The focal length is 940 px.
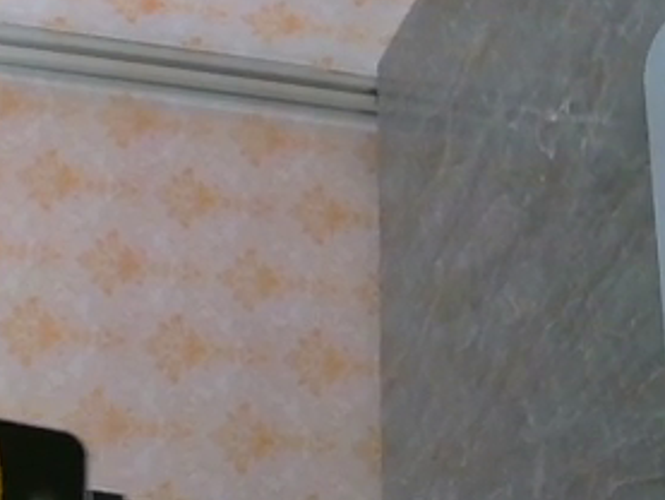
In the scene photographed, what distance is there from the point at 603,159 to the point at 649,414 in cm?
12.7

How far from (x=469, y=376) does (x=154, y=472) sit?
29.0 centimetres

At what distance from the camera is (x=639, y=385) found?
1.374 feet

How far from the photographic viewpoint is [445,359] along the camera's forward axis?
2.057 ft

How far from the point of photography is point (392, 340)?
0.730m

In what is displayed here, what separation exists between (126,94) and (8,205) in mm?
155

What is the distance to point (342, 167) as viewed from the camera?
895 mm

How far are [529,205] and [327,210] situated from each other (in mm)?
353

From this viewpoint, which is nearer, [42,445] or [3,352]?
[42,445]

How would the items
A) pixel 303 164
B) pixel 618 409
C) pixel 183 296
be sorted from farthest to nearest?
1. pixel 303 164
2. pixel 183 296
3. pixel 618 409

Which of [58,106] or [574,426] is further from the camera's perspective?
[58,106]

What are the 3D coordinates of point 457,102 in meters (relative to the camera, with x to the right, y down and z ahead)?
(0.083, -0.100, 0.664)

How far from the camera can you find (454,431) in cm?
60.0

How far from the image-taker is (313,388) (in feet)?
2.642

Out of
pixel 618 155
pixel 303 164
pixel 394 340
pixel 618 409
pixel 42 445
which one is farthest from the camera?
pixel 303 164

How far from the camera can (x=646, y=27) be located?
450 mm

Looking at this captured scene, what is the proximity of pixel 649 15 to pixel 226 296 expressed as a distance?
459mm

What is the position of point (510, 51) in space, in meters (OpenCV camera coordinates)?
(0.105, -0.119, 0.592)

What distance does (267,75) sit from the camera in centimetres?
87.9

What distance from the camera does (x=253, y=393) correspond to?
31.08 inches

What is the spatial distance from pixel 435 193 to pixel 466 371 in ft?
0.484

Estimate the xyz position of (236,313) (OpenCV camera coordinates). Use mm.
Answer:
(-84, 56, 812)
